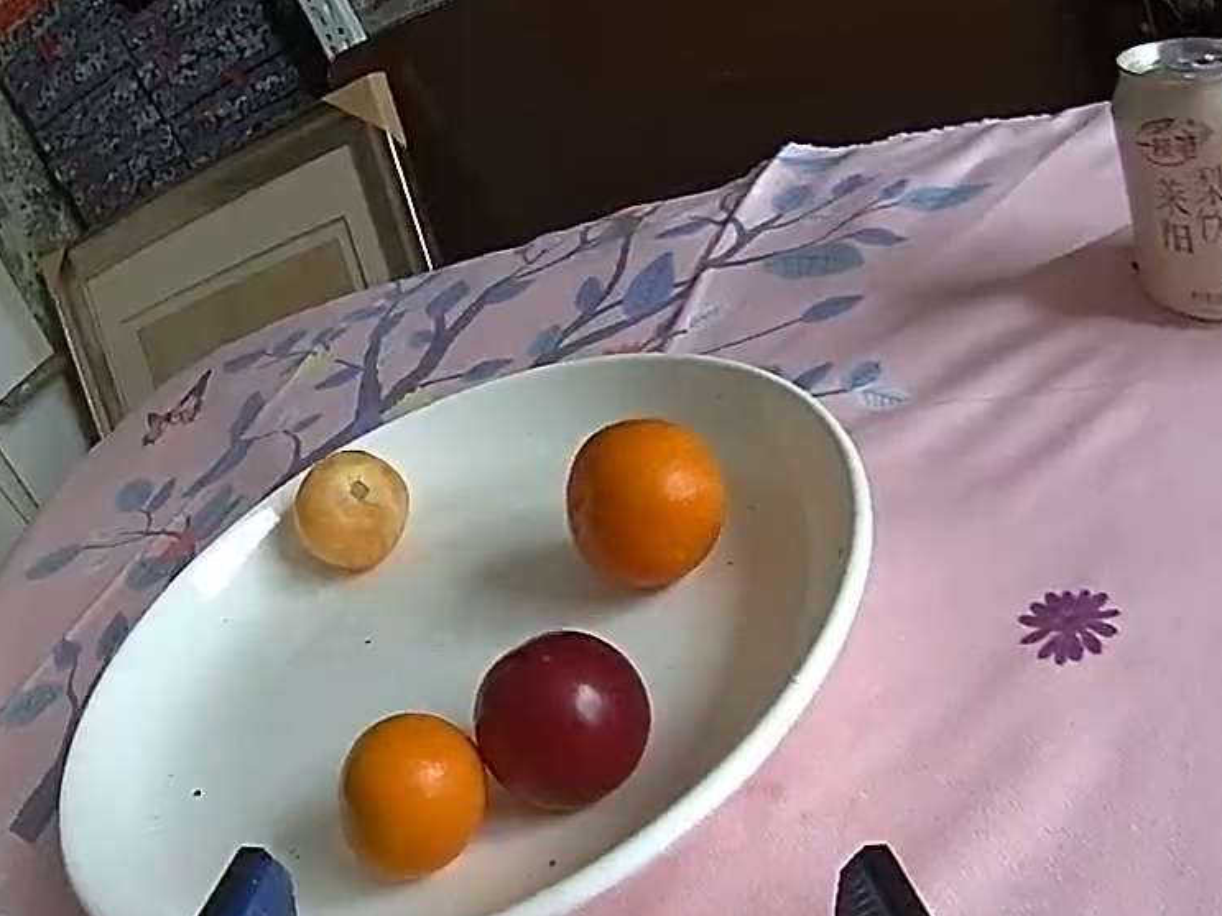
### Looking at the picture, what's the actual width of the red fruit at pixel (558,714)?
About 1.6 inches

### How wide should I open the fingers to get around the yellow fruit at pixel (347,513)?
About 1.6 inches

### Estimate how far from the lens the yellow fruit at pixel (347,513) is.
About 13.8 inches

